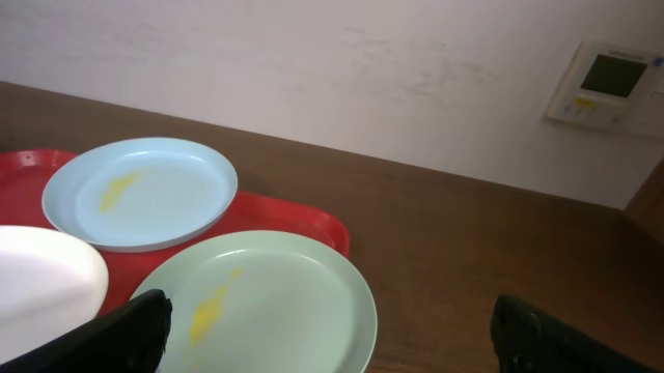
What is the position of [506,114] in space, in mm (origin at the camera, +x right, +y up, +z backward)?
(308, 122, -579)

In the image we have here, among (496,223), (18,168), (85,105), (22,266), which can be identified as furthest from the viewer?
(85,105)

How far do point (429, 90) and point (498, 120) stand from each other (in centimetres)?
13.6

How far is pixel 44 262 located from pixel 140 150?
0.593 feet

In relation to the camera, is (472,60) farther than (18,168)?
Yes

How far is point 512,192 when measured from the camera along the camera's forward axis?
620 millimetres

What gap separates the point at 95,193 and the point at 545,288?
52.5cm

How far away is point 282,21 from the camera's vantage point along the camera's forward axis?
538mm

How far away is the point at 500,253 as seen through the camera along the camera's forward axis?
438 mm

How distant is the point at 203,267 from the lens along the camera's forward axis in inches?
12.02

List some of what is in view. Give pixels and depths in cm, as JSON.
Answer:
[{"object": "blue plate", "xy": [145, 192], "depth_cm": 38.4}, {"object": "wall panel", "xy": [608, 84], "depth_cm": 54.6}, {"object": "green plate", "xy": [280, 300], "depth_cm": 29.1}]

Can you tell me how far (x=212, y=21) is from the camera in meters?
0.544

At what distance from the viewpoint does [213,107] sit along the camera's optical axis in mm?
609

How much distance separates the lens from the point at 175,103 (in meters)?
0.610

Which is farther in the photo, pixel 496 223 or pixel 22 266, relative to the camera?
pixel 496 223

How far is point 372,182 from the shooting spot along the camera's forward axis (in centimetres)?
54.0

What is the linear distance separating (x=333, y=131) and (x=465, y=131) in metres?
0.235

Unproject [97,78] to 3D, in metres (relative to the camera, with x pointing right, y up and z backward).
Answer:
(-0.416, 0.192, -0.599)
